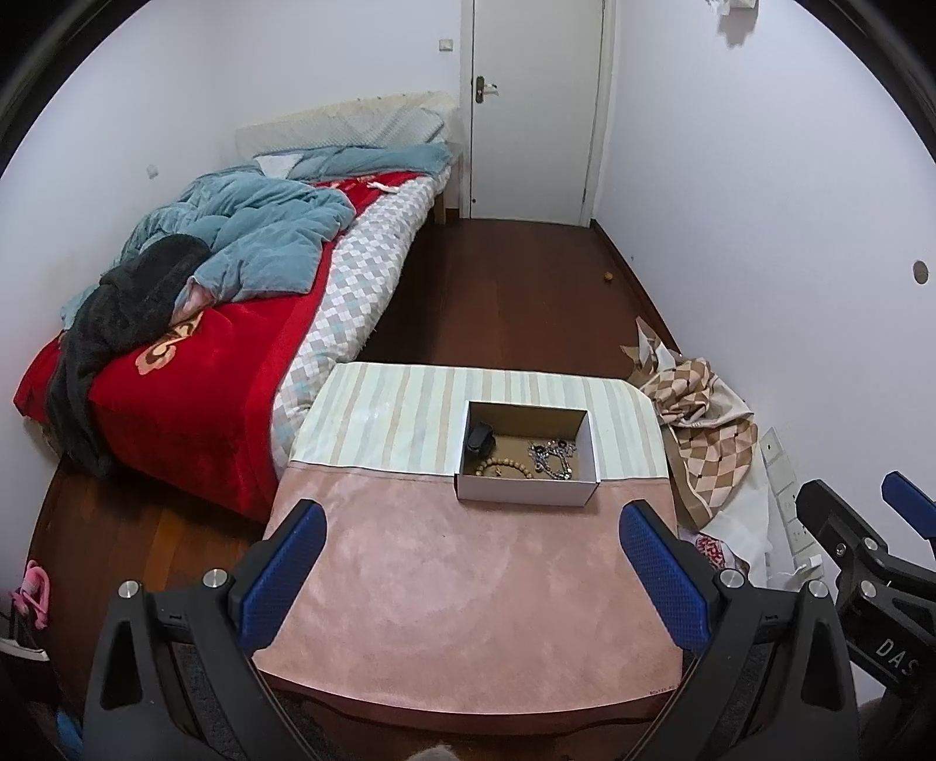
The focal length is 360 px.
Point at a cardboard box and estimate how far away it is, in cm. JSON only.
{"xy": [518, 424], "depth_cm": 52.9}
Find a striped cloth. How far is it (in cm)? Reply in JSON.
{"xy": [398, 418], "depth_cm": 56.7}
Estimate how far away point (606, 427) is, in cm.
56.2
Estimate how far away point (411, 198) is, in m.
1.28
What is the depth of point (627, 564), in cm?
40.9
